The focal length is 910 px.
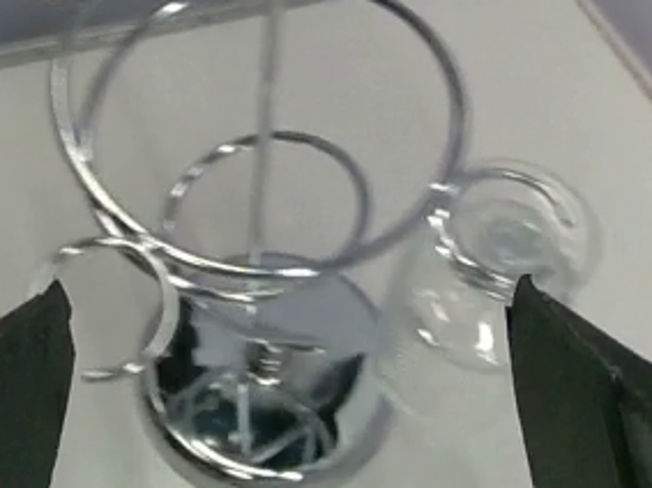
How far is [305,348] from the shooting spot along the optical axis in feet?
1.73

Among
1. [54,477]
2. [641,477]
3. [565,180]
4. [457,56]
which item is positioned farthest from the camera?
[457,56]

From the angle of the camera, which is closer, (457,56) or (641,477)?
(641,477)

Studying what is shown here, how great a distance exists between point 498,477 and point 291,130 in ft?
0.87

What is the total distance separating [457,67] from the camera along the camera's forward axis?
2.134 ft

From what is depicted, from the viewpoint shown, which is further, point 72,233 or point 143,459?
point 72,233

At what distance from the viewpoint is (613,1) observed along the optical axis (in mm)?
707

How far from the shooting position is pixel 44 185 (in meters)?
0.57

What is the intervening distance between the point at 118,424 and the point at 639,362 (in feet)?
1.39

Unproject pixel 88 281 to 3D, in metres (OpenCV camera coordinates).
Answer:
(-0.142, 0.022, 0.541)

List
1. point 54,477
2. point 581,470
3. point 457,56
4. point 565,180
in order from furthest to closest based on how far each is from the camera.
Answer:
point 457,56, point 565,180, point 54,477, point 581,470

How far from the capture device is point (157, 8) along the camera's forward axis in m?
0.69

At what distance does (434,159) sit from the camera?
2.022 ft

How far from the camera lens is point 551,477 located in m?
0.13

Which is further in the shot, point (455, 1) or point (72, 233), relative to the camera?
point (455, 1)

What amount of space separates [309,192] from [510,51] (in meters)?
0.21

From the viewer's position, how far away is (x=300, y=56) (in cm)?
65.5

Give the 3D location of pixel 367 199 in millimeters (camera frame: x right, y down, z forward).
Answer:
(27, -30, 588)

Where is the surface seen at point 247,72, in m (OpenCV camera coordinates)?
(-0.056, -0.123, 0.642)

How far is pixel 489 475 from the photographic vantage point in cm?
50.2

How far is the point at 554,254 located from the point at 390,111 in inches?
13.67

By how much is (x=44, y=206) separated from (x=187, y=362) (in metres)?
0.15

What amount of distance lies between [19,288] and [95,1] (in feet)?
0.82
